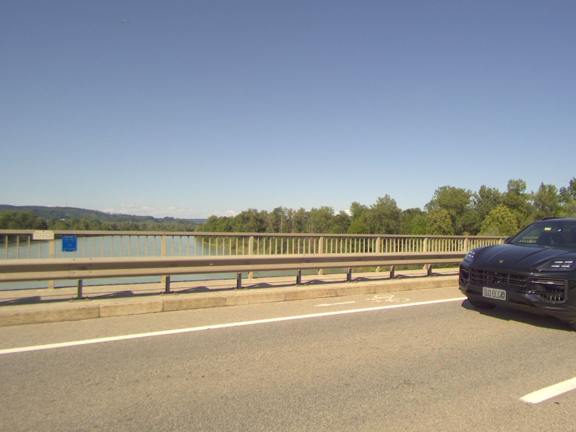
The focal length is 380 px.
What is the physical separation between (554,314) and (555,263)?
1435 millimetres

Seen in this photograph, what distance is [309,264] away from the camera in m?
7.72

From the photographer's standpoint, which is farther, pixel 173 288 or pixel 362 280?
pixel 362 280

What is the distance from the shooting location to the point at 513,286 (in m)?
5.68

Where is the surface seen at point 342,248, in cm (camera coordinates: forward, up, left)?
(994, -82, -145)

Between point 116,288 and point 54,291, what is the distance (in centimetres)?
92

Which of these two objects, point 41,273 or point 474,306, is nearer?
point 41,273

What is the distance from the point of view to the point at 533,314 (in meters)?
6.35

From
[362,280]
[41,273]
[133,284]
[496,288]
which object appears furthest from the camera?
[362,280]

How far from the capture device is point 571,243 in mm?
7417

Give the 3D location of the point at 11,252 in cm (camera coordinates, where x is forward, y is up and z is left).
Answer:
(656, -60, 464)

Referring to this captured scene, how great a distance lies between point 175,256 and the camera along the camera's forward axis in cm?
640

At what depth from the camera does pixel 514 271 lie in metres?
5.75

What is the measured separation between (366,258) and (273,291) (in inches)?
100

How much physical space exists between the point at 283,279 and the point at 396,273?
10.7 feet

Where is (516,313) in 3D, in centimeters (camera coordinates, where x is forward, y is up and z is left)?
(632, -160, -390)

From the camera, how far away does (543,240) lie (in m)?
7.74

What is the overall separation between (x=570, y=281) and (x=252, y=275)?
5971 millimetres

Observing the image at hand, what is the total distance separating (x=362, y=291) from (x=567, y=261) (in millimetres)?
3700

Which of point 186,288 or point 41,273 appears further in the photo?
point 186,288

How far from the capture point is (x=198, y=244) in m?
8.08

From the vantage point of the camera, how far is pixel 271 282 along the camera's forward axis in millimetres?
7865

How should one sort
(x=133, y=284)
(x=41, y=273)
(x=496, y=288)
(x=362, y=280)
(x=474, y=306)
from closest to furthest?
(x=41, y=273) < (x=496, y=288) < (x=474, y=306) < (x=133, y=284) < (x=362, y=280)
